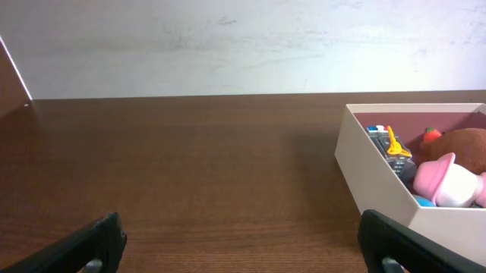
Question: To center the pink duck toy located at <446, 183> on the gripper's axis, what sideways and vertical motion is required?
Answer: It's 20.3 cm to the right and 7.7 cm down.

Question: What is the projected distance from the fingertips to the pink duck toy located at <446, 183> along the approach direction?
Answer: The pink duck toy located at <446, 183>: 12.9 cm.

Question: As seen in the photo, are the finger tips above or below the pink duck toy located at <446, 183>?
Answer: In the photo, the finger tips are below the pink duck toy located at <446, 183>.

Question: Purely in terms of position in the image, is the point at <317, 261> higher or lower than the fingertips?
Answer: The point at <317, 261> is lower in the image.

